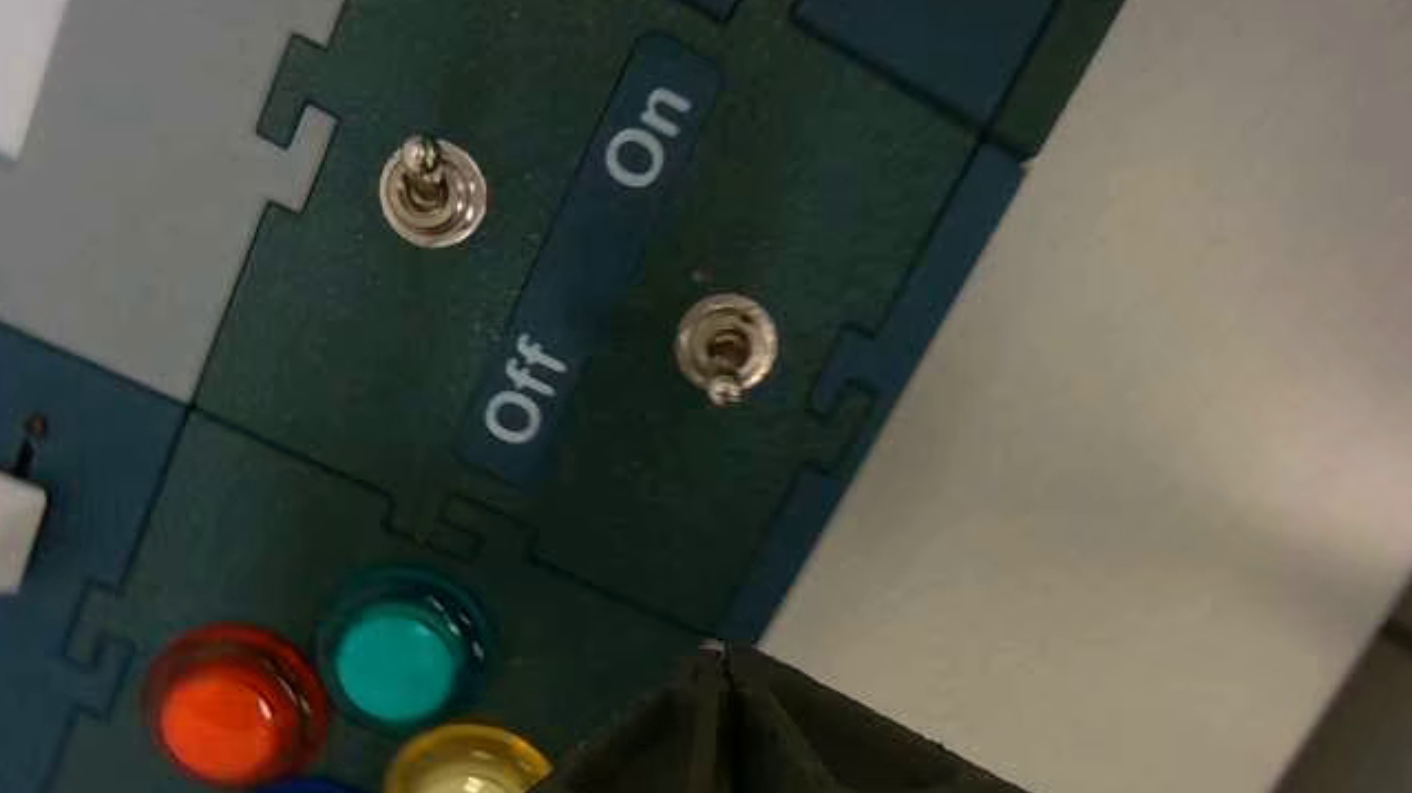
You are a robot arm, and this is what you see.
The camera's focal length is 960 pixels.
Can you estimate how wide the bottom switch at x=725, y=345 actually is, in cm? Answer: I'd say 2 centimetres.
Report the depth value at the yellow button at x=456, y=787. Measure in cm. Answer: Roughly 18 centimetres from the viewpoint.
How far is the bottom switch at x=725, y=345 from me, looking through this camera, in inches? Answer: 6 inches from the camera.
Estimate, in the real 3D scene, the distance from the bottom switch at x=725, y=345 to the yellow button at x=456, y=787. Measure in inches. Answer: Looks like 4 inches.
